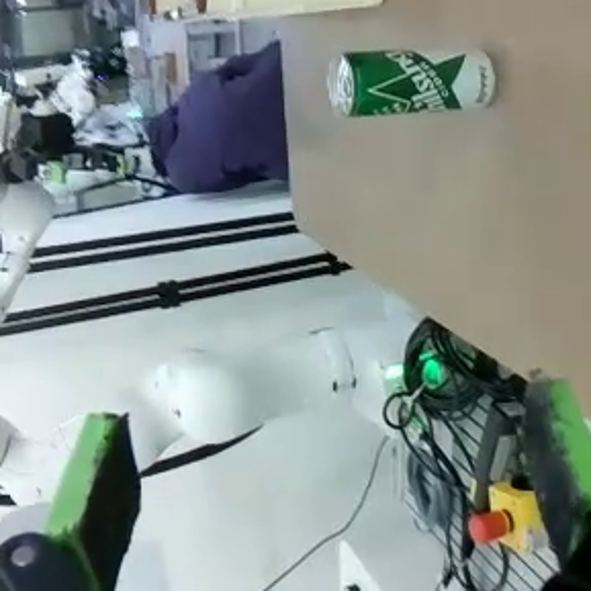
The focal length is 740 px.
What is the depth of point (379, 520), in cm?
127.9
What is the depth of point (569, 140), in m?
0.526
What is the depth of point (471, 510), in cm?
94.8
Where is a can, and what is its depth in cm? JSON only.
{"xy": [410, 82], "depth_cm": 56.7}
